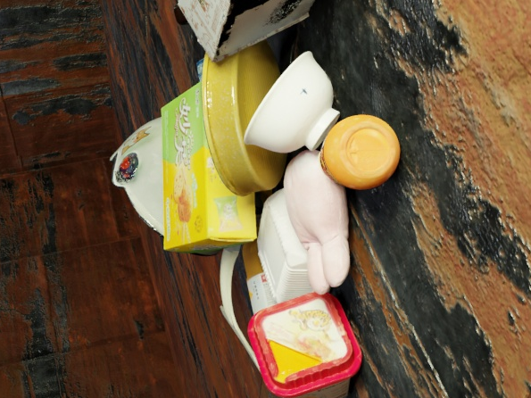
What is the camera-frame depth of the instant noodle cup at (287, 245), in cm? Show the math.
Opposite edges: (270, 195), (302, 295)
Actual span parallel to the image plane ≈ 13.2 cm
Apparent span = sqrt((302 - 270)^2 + (295 - 195)^2) = 105 px
Focal length ≈ 820 px
Depth = focal length * actual span / apparent span = 820 * 13.2 / 105 = 103.1 cm
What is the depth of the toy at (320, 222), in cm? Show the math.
Opposite edges: (301, 151), (342, 283)
Actual span parallel to the image plane ≈ 15.3 cm
Apparent span = sqrt((342 - 301)^2 + (283 - 151)^2) = 138 px
Depth = focal length * actual span / apparent span = 820 * 15.3 / 138 = 90.9 cm
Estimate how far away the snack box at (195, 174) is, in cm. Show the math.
Opposite edges: (200, 83), (205, 253)
Actual span parallel to the image plane ≈ 22.7 cm
Apparent span = sqrt((205 - 200)^2 + (253 - 83)^2) = 170 px
Depth = focal length * actual span / apparent span = 820 * 22.7 / 170 = 109.5 cm
